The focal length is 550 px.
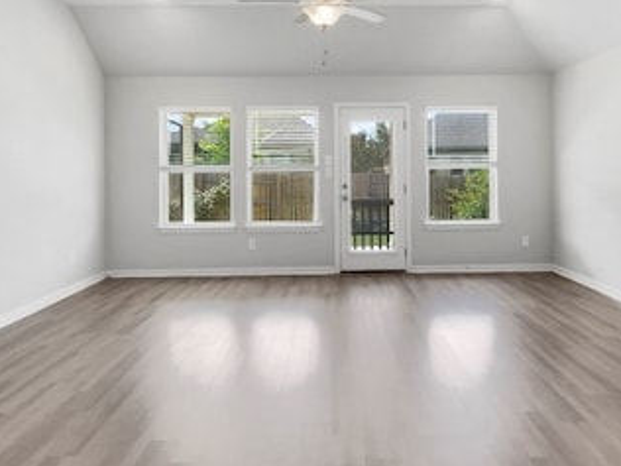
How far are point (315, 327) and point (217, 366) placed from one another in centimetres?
107

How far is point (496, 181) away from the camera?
21.7 ft

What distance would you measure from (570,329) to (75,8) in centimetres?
551

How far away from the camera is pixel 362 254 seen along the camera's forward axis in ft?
22.5

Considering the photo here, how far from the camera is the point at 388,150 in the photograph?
6.74 m

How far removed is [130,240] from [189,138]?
1.42 meters

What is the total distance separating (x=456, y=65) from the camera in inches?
248

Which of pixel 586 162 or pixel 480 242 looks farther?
pixel 480 242

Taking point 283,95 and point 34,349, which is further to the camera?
point 283,95

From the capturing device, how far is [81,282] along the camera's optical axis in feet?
20.0

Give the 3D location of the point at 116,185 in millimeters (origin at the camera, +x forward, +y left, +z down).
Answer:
(6653, 2298, -605)

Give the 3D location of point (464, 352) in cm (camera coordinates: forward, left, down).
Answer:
(377, -106, 79)

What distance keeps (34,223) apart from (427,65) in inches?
176

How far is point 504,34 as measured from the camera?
18.9 feet

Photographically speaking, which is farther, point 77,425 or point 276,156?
point 276,156

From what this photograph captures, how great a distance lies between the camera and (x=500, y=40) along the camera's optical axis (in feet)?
19.2

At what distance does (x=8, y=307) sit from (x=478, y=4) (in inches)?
203

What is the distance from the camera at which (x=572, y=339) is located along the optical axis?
399cm

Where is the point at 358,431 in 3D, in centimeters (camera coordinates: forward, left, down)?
(270, -24, 92)

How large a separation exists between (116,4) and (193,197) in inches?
95.3

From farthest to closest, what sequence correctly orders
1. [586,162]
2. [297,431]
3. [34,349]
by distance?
[586,162] → [34,349] → [297,431]

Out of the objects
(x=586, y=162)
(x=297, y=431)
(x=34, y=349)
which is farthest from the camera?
(x=586, y=162)

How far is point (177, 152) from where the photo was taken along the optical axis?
682 centimetres
